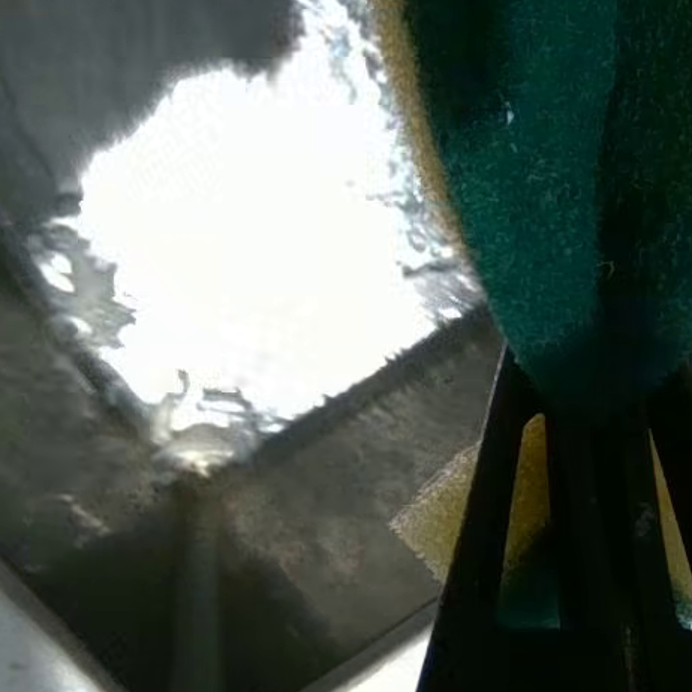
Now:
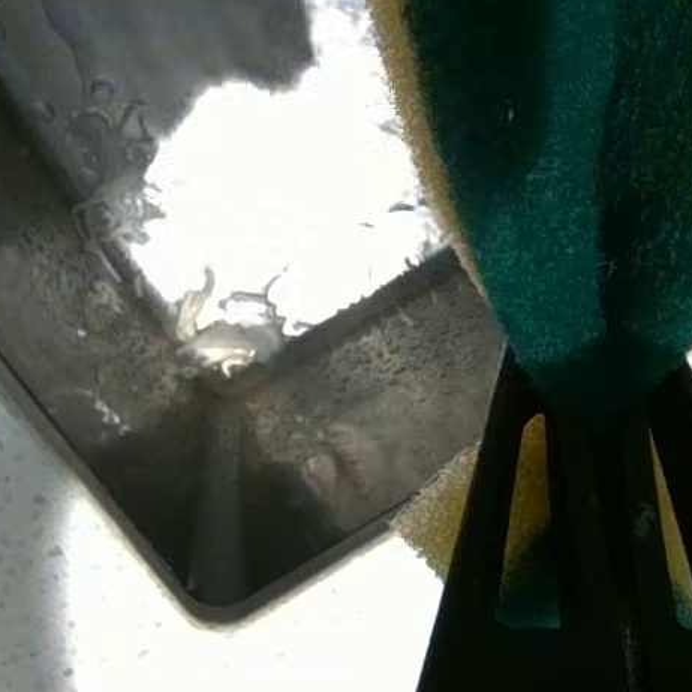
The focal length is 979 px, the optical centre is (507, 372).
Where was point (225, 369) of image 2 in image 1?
[202, 469]
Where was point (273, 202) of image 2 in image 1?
[246, 303]
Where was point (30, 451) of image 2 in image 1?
[6, 620]
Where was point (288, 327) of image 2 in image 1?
[265, 424]
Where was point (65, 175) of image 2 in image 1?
[35, 288]
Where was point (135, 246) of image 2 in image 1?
[106, 350]
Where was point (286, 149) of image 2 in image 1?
[257, 249]
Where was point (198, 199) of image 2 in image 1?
[170, 304]
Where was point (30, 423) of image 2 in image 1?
[5, 592]
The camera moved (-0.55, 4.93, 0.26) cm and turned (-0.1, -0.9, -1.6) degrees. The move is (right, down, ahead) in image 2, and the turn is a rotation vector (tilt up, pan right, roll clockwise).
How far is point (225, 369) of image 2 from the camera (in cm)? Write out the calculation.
Same point in image 1: (202, 469)
Lens distortion: small
Corrected for the turn = (202, 469) rotated by (0.1, 0.9, 1.6) degrees = (216, 459)
Parallax in y = 459 - 369 = 90 px
Pixels from centre = 459 - 372 = 87 px
Depth = (focal length * move down - pixels from centre * move ahead) / parallax = (979 * 4.93 - 87 * 0.26) / 90 = (4826.47 - 22.62) / 90 = 4803.85 / 90 = 53.4 cm
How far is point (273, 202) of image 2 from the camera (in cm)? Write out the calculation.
Same point in image 1: (246, 303)
Lens distortion: small
Corrected for the turn = (246, 303) rotated by (0.1, 0.9, 1.6) degrees = (264, 295)
Parallax in y = 295 - 202 = 93 px
Pixels from centre = 295 - 372 = -77 px
Depth = (focal length * move down - pixels from centre * move ahead) / parallax = (979 * 4.93 - (-77) * 0.26) / 93 = (4826.47 - (-20.02)) / 93 = 4846.49 / 93 = 52.1 cm
